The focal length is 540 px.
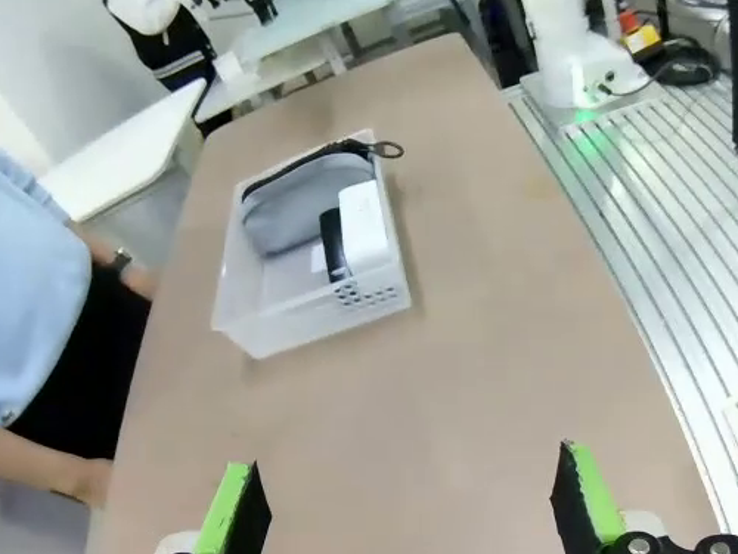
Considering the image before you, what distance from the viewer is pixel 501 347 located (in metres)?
0.488

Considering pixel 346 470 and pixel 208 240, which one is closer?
pixel 346 470

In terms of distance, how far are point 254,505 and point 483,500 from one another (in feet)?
1.050

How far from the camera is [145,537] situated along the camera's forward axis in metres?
0.482

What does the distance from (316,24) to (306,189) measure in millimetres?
1351

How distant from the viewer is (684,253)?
63.1 centimetres

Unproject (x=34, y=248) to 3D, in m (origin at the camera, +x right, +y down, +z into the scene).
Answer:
(-0.462, -0.044, 0.640)

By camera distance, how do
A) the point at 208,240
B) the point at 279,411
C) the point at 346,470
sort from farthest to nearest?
the point at 208,240 > the point at 279,411 > the point at 346,470

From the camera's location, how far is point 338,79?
3.526ft

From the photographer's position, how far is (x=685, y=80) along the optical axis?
857 mm

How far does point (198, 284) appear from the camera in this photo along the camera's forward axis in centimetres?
75.5

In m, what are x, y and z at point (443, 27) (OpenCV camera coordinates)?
(0.336, -1.136, 2.240)

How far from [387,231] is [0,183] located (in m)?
0.548

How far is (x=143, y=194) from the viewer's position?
1.286 meters

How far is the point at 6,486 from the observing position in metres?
1.915

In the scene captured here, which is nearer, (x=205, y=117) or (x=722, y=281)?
(x=722, y=281)

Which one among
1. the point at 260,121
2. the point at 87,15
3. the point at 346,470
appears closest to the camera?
the point at 346,470

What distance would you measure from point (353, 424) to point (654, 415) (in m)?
0.272

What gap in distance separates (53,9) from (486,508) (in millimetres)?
2564

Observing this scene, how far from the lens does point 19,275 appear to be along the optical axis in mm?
606

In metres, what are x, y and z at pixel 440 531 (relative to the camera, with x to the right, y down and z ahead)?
(0.057, 0.200, 0.388)

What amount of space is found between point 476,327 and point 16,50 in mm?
2083

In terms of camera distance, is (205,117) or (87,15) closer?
(205,117)
